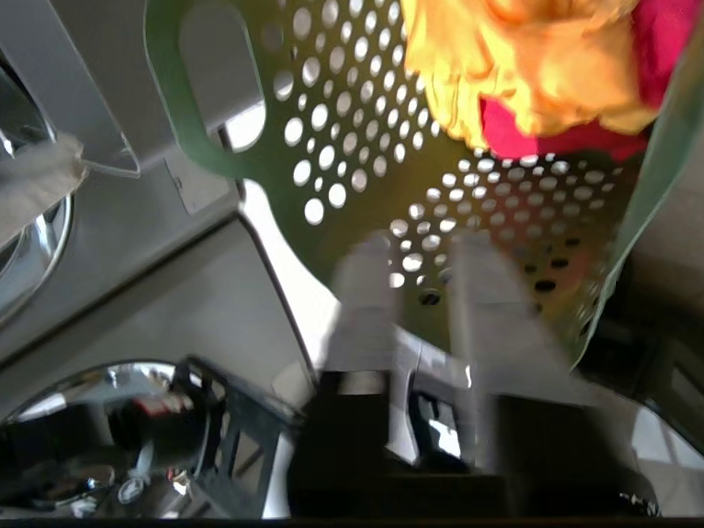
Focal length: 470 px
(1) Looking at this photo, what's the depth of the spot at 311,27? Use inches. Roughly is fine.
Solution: 15
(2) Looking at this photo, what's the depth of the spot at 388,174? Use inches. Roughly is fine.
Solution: 20
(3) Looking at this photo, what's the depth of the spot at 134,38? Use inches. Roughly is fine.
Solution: 23
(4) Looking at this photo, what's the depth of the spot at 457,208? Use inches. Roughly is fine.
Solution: 20
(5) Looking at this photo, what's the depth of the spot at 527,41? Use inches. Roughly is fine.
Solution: 12
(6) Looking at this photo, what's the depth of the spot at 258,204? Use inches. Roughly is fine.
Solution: 44
